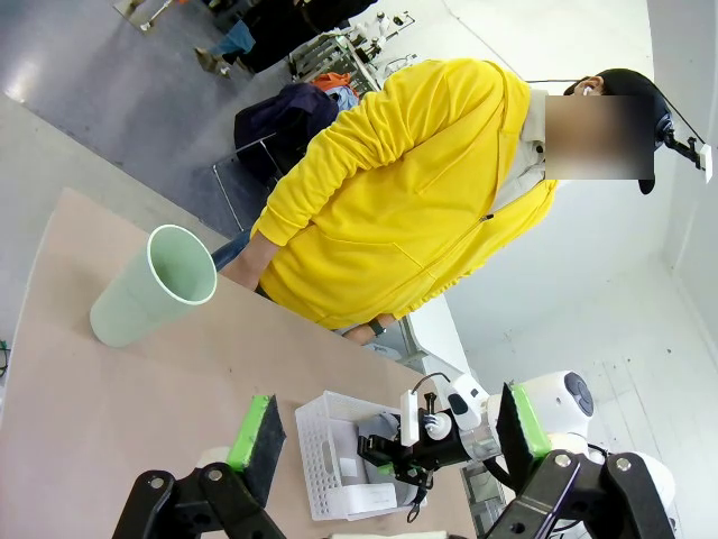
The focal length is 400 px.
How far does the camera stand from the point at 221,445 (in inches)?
19.51

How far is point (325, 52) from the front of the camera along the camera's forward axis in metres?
4.466

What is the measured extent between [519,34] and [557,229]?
2.346 metres

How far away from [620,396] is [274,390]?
3343 millimetres

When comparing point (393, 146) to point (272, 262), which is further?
point (272, 262)

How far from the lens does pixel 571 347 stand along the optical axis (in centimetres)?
340.4

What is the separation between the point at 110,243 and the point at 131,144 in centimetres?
176.3

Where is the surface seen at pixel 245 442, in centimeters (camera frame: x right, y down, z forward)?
(-3.6, 4.5, 11.0)

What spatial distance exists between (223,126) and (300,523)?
283.7cm

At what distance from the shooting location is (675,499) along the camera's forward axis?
220.5cm

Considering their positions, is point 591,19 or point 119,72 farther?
point 591,19

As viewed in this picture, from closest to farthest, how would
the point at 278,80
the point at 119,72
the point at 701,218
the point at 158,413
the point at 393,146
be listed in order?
the point at 158,413, the point at 393,146, the point at 119,72, the point at 701,218, the point at 278,80

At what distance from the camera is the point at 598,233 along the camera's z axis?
120.21 inches

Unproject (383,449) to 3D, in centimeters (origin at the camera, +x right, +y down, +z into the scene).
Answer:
(2.5, 24.9, 59.6)

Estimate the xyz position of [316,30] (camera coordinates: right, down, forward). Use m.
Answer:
(-0.424, -2.173, 2.919)

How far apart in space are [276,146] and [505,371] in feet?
9.402

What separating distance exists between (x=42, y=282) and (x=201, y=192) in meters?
1.999

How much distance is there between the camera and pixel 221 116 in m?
2.748

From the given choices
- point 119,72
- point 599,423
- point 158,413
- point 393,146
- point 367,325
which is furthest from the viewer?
point 599,423

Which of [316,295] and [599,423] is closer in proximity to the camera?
[316,295]

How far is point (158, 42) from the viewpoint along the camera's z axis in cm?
236.2

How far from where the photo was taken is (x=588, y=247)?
3.159 m

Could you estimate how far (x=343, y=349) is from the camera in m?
0.910
